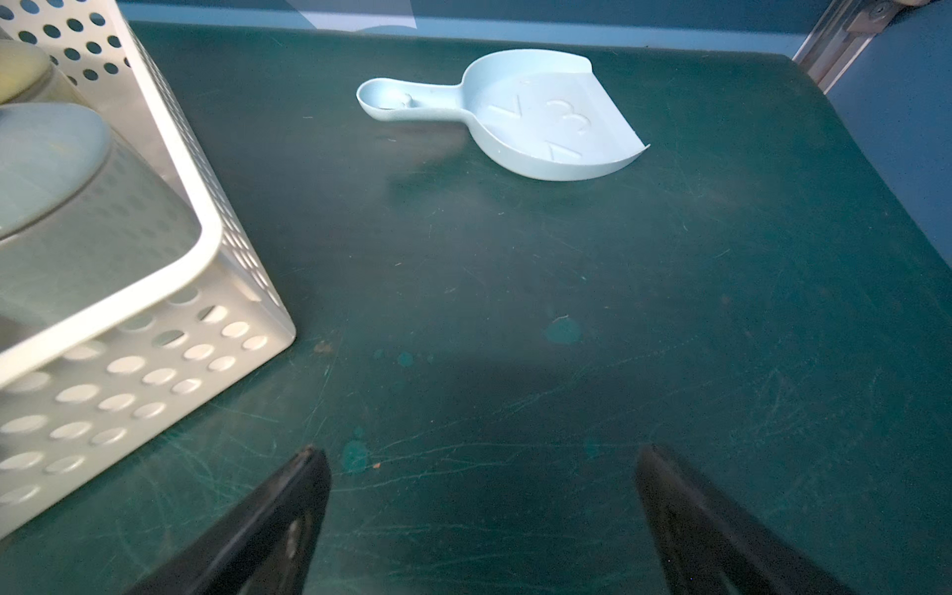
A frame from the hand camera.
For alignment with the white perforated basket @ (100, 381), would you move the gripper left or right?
left
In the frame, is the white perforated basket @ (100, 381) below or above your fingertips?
above
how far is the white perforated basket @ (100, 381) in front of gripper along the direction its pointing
2.8 centimetres
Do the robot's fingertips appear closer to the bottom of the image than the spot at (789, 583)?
no
